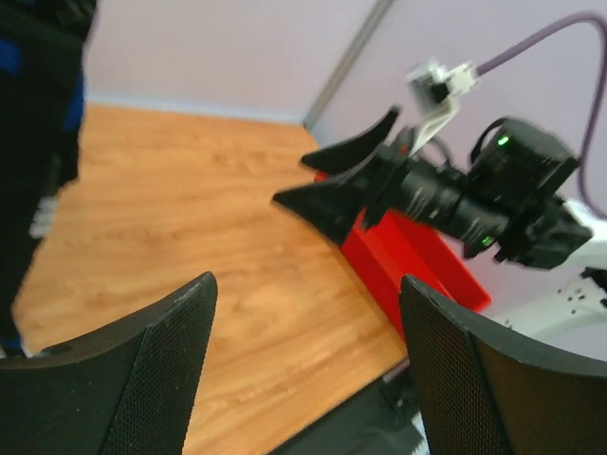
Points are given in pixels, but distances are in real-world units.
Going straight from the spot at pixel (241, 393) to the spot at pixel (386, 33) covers 0.925 m.
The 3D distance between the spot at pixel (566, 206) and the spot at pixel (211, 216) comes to 0.547 m.
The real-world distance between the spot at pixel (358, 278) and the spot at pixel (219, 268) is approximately 0.314 m.
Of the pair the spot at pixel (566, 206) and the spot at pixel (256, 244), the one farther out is the spot at pixel (256, 244).
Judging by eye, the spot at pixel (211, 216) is 0.692 m from the camera.
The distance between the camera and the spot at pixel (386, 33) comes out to 0.969 m.
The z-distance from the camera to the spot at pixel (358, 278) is 0.798 m.
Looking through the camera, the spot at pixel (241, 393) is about 0.506 m away.
